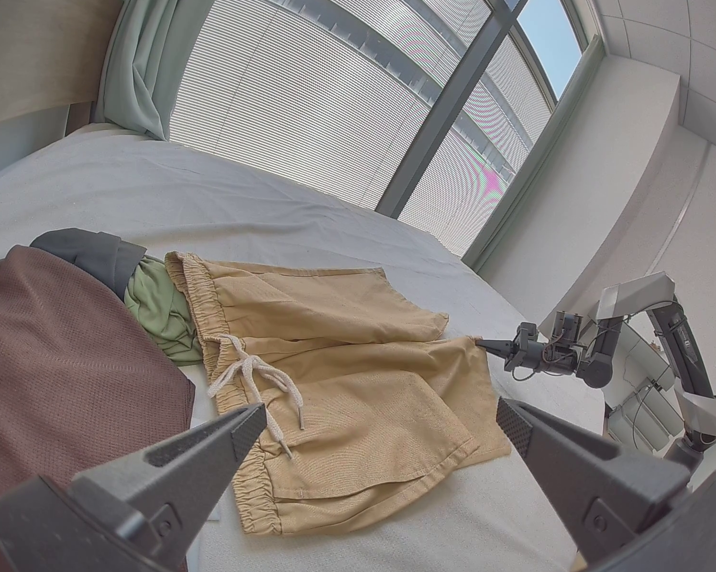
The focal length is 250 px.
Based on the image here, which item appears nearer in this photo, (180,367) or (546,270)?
(180,367)

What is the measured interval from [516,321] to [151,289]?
1.157 metres

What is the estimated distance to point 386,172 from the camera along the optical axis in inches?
56.71

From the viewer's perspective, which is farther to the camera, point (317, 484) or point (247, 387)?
point (247, 387)

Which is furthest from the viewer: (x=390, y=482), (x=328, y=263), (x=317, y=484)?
(x=328, y=263)

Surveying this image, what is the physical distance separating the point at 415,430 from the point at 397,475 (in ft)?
0.224

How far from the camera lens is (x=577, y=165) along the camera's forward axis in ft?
4.702

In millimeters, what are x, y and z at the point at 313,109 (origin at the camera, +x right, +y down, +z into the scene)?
(-228, -845, 1023)

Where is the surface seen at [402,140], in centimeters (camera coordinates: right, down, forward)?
(26.2, -88.1, 134.6)

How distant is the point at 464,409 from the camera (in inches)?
13.93

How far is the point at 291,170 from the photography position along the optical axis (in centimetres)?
117.7

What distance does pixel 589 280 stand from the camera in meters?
1.778

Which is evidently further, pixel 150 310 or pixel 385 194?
pixel 385 194

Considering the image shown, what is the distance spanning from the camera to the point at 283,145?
1076 mm

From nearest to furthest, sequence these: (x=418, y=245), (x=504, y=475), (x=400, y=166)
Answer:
(x=504, y=475), (x=418, y=245), (x=400, y=166)

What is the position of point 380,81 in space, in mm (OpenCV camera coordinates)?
(101, -1071, 1056)

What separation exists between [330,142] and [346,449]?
132.2 cm

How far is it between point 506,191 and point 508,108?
0.678m

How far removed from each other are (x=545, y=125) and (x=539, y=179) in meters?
0.483

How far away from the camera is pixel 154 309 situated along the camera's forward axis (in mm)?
213

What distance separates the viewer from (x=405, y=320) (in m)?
0.485

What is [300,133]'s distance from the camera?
1.073 meters

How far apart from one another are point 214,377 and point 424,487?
9.27 inches
